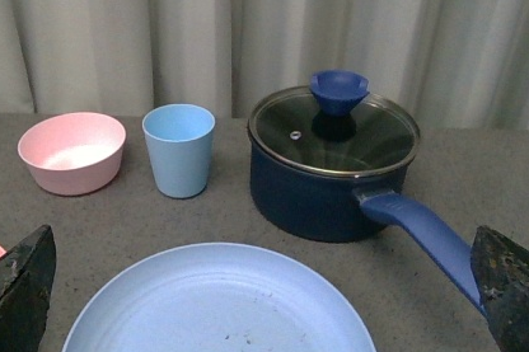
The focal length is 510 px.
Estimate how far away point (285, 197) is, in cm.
49.0
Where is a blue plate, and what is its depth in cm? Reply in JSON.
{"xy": [219, 342], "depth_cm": 39.7}
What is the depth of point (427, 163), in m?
0.64
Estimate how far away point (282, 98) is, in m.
0.57
